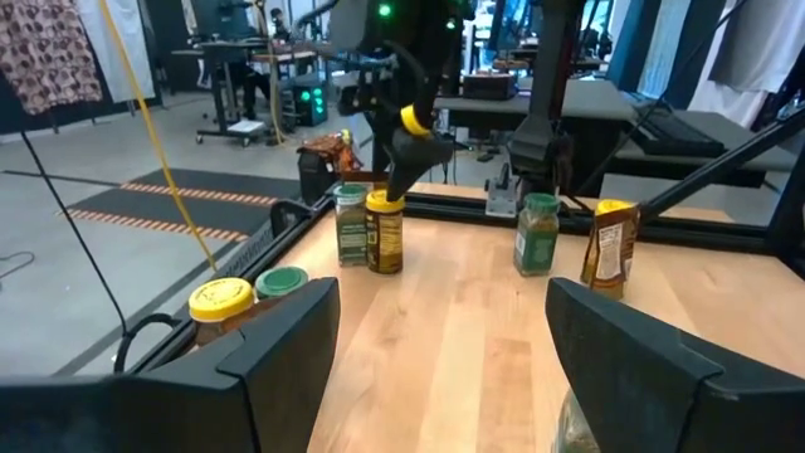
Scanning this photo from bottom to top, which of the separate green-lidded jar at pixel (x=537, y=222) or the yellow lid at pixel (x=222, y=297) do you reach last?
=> The separate green-lidded jar.
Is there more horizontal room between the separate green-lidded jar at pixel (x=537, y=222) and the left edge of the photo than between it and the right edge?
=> Yes.
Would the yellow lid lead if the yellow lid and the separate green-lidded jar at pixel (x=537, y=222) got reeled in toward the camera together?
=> Yes.
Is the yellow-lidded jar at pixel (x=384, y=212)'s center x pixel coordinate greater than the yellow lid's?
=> Yes.
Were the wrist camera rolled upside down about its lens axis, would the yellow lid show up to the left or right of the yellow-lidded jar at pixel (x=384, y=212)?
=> Right.
